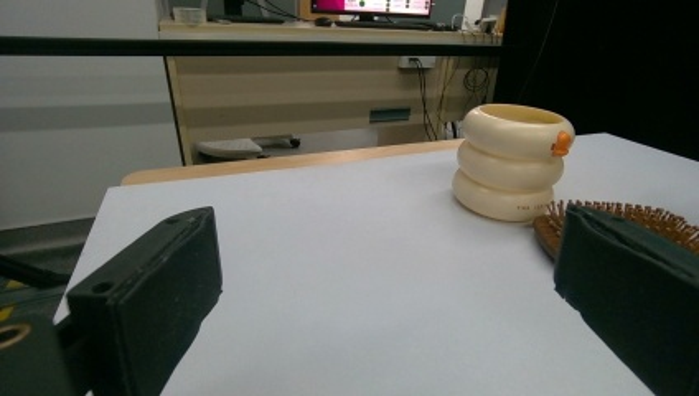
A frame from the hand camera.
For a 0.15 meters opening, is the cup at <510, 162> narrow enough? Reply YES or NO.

YES

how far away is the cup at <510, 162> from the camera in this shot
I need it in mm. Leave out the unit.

327

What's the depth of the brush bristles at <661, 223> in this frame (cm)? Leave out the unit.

31.1

